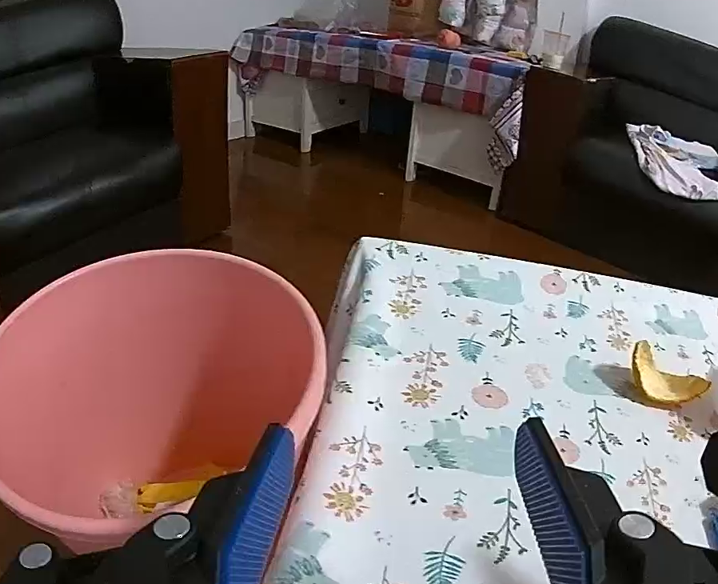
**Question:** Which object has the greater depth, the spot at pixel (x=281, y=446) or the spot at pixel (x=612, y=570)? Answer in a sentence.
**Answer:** I think the spot at pixel (x=281, y=446).

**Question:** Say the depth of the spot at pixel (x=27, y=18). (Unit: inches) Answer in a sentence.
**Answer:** The camera is 42.1 inches from the spot at pixel (x=27, y=18).

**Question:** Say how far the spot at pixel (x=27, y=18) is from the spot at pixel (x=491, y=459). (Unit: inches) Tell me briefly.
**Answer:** Estimated: 64.9 inches.

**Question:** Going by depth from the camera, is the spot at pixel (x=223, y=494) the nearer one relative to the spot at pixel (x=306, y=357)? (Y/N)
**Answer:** Y.

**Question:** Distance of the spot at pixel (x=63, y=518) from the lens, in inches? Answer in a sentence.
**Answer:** The camera is 6.6 inches from the spot at pixel (x=63, y=518).

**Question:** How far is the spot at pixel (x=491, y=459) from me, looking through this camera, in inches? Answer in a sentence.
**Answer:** It's roughly 10.1 inches from the lens.

